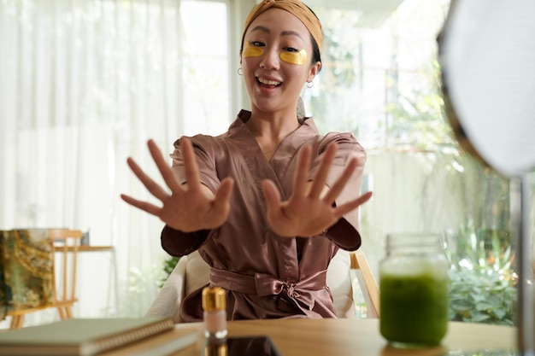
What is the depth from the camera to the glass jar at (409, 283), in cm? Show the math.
Opposite edges: (414, 233), (414, 346)
Actual size across the line of sight ~ 12.9 cm
Size in the image = 346 - 233 = 113 px
Focal length ~ 580 px
Depth = focal length * actual size / size in the image = 580 * 12.9 / 113 = 66.2 cm
